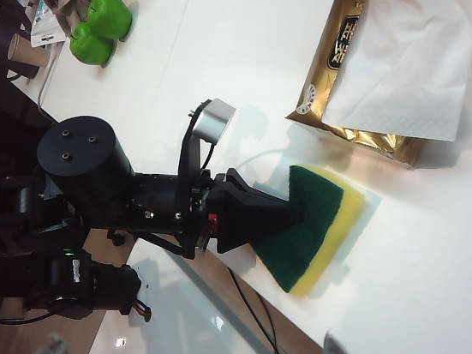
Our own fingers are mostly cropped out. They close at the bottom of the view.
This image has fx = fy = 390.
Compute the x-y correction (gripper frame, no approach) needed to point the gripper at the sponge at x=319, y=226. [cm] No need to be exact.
8 centimeters right, 11 centimeters down
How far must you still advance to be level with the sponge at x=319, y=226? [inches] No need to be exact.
8 inches
